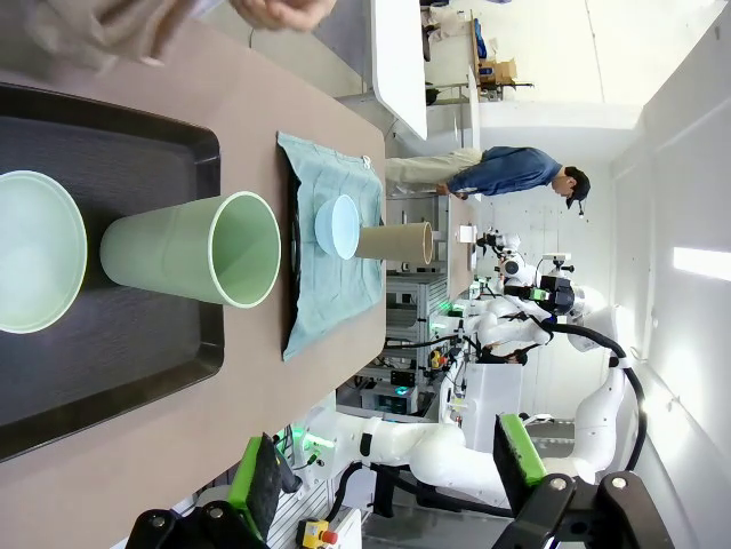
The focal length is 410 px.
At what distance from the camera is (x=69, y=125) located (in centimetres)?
30.4

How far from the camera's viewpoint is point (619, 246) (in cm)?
489.9

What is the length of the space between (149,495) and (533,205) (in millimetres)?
5953

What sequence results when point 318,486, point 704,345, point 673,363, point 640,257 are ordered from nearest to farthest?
1. point 318,486
2. point 704,345
3. point 673,363
4. point 640,257

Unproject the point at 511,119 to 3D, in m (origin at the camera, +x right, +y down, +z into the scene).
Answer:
(1.962, -2.115, 4.852)

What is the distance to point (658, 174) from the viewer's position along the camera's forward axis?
3.546m

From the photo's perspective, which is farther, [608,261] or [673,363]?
[608,261]

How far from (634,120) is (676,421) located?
3.569 metres

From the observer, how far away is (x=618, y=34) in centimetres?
389.8

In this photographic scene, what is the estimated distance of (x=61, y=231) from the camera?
0.925 ft

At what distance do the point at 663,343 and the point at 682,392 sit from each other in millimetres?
700

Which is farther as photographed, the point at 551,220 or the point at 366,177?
the point at 551,220

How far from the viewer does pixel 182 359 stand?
489 millimetres

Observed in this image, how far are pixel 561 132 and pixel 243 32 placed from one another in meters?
4.289

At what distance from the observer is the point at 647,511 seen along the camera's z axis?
7.1 cm

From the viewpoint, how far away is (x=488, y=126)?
195.77 inches

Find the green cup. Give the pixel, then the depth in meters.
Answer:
[189,249], 0.292 meters

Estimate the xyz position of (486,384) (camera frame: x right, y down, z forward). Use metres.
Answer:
(0.893, 0.719, 2.782)
